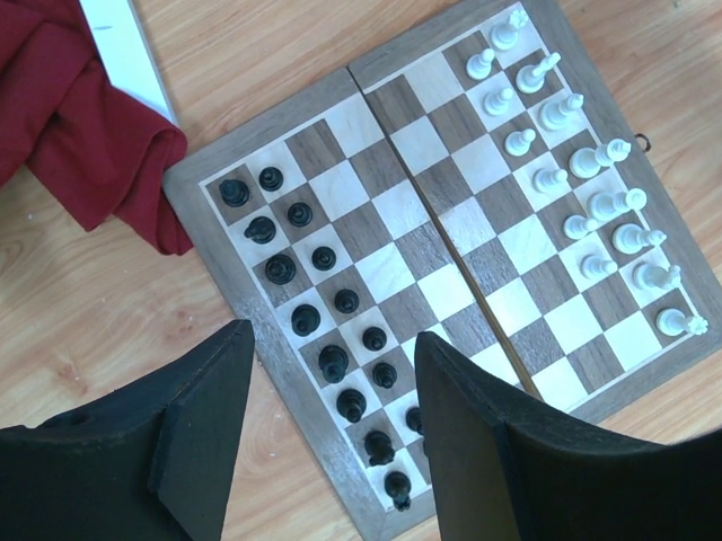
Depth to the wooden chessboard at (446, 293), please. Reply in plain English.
The wooden chessboard at (446, 293) lies at roughly 32.3 cm from the camera.

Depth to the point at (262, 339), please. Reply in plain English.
The point at (262, 339) lies at roughly 31.7 cm from the camera.

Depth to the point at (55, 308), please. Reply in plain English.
The point at (55, 308) lies at roughly 33.2 cm from the camera.

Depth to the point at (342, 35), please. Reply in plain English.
The point at (342, 35) lies at roughly 34.4 cm from the camera.

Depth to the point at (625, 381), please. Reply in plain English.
The point at (625, 381) lies at roughly 33.2 cm from the camera.

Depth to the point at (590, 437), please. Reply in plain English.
The point at (590, 437) lies at roughly 7.0 cm from the camera.

